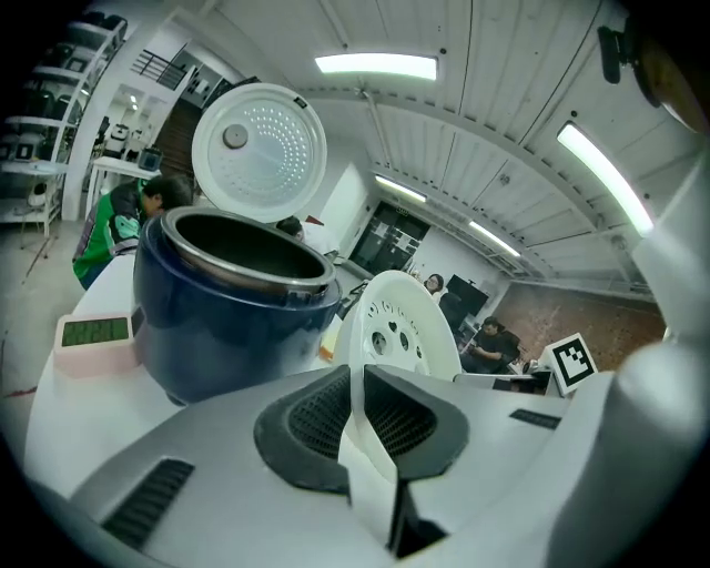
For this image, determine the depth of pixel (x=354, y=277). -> 4.92 meters
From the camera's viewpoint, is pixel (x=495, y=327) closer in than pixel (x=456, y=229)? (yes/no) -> Yes
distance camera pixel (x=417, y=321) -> 0.21 meters
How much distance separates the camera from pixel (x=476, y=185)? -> 2.21 meters
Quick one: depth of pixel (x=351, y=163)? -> 2.94 meters
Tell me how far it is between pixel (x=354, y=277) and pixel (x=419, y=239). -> 2.23 meters
